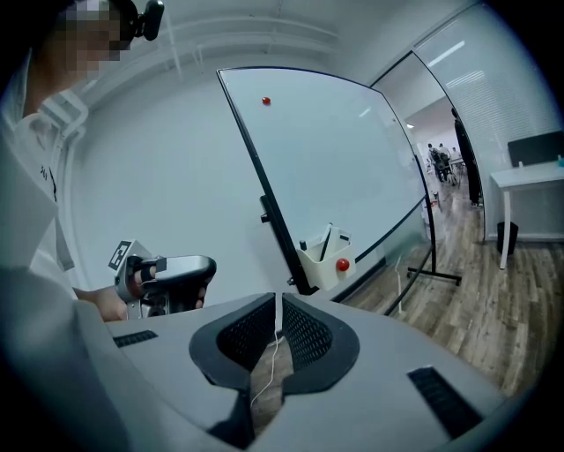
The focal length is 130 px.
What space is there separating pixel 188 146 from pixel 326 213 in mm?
1228

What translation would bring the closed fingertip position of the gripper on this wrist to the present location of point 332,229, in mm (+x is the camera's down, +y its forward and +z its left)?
(-40, 210, -134)

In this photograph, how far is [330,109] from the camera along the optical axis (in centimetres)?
44.9

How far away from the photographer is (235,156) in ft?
3.278

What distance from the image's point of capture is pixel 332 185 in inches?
17.04

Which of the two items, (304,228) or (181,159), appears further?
(181,159)

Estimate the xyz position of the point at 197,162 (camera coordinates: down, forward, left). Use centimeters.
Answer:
(-50.4, 91.8, 68.0)

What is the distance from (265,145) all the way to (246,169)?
2.367 feet

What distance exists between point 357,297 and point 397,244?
0.848 m

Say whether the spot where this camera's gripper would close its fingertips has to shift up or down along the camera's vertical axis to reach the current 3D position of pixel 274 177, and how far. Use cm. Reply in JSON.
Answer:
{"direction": "up", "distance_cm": 19.4}

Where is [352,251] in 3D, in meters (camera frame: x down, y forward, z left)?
(0.067, 0.312, -0.183)

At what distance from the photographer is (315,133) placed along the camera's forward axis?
42.0 centimetres

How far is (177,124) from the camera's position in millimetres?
859

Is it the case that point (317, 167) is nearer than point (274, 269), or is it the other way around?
point (317, 167)

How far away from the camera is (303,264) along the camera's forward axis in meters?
0.359

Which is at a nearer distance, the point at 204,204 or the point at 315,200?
the point at 315,200

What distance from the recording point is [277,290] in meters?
1.065

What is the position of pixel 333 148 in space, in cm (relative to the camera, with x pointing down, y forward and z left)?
(-28.6, 44.1, -19.6)

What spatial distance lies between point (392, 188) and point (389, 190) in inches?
1.61

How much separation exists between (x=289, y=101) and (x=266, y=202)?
41.0cm

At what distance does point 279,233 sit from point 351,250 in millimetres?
193

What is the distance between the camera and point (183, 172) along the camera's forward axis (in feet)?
2.911

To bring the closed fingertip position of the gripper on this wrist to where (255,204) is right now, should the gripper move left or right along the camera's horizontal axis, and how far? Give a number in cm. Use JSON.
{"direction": "left", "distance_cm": 20.2}

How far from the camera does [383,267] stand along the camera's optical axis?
1.374m

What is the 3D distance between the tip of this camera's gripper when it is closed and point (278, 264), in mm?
1002
